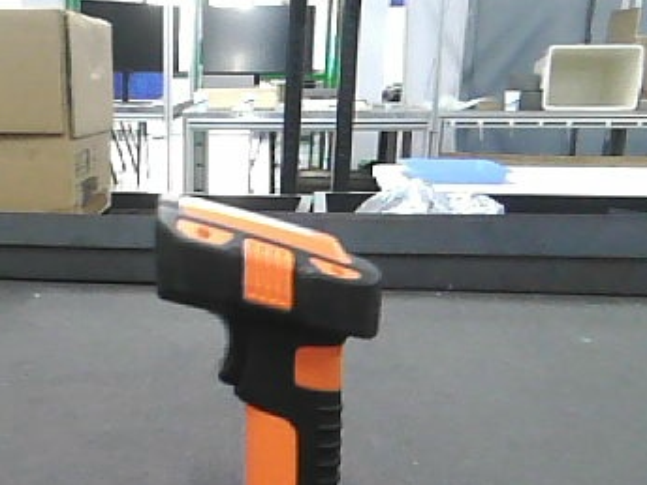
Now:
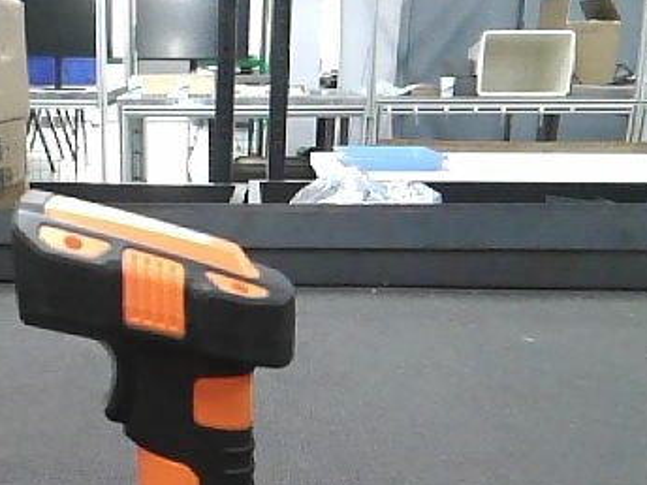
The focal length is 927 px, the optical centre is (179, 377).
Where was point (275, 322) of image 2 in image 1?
[365, 300]
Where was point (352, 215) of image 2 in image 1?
[417, 223]
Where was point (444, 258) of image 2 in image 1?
[507, 264]
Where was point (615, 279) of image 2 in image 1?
out of view
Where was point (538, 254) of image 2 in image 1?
[598, 262]
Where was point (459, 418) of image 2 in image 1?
[519, 406]
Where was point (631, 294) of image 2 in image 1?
out of view
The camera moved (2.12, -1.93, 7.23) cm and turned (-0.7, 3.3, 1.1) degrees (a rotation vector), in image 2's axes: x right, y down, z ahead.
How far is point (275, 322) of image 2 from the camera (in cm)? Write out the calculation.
Match in image 1: (365, 300)
Lens distortion: small
With the camera's turn undone = (365, 300) rotated by (0.7, -3.3, -1.1) degrees = (309, 286)
Shift in y = 286 - 322 = -36 px
Pixels from centre = 286 - 377 = -91 px
Depth = (focal length * move down - pixels from centre * move ahead) / shift = (927 * (-1.93) - (-91) * 7.23) / (-36) = (-1789.11 - (-657.93)) / (-36) = -1131.18 / (-36) = 31.4 cm
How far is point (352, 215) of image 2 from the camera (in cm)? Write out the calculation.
Match in image 1: (417, 223)
Lens distortion: small
With the camera's turn undone = (417, 223) rotated by (0.7, -3.3, -1.1) degrees = (358, 209)
Shift in x = 358 - 352 = 6 px, too small to triangulate
Estimated depth ~ 93.9 cm
